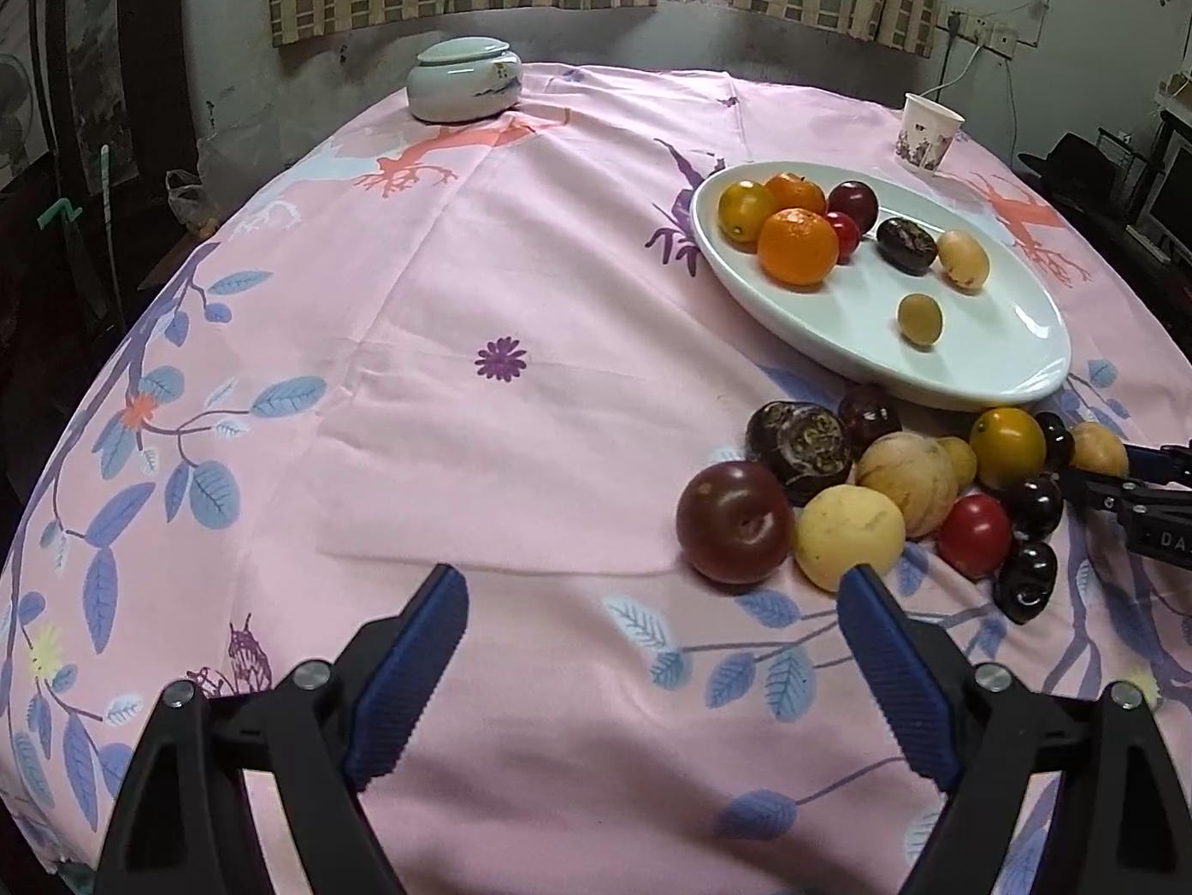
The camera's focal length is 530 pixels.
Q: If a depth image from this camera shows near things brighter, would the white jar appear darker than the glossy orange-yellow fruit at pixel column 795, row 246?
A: Yes
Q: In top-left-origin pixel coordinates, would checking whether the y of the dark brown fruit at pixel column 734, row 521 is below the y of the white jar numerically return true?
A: No
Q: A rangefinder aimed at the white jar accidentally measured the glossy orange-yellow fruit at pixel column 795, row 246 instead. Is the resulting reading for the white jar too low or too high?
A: Too low
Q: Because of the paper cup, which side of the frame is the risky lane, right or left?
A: Right
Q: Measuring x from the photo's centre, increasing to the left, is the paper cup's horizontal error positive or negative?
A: Negative
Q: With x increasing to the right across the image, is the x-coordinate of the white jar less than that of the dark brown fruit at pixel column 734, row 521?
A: Yes
